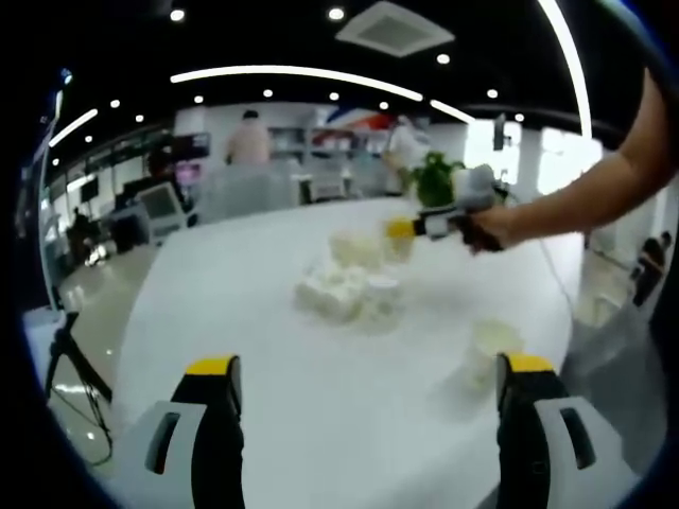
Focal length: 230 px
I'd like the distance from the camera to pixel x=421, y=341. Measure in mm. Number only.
327
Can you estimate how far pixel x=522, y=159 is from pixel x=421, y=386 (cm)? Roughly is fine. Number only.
590
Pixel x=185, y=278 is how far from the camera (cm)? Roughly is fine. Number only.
45
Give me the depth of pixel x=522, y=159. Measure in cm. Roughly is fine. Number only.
400
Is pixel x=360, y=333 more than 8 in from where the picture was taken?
yes
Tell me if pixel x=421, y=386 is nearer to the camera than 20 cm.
no
